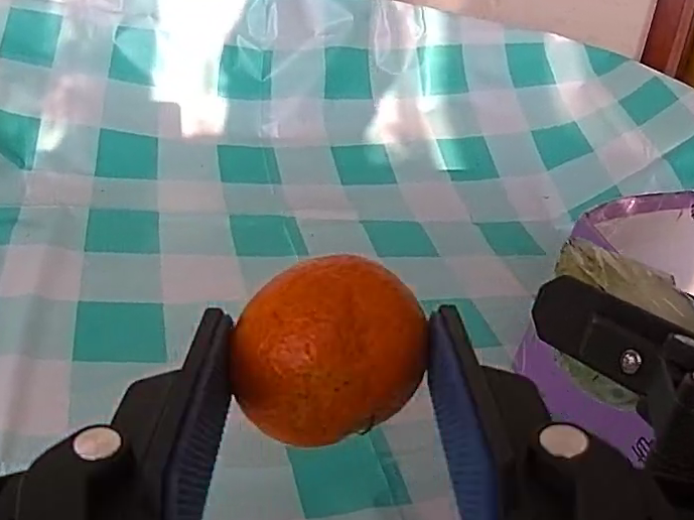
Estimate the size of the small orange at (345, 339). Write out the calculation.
Real size ≈ 3.7 cm
Endpoints: (235, 395), (417, 304)
Size in the image = sqrt((417 - 235)^2 + (395 - 304)^2) = 203 px
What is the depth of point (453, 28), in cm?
68.2
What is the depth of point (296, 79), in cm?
63.7
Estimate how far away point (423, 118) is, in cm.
66.0
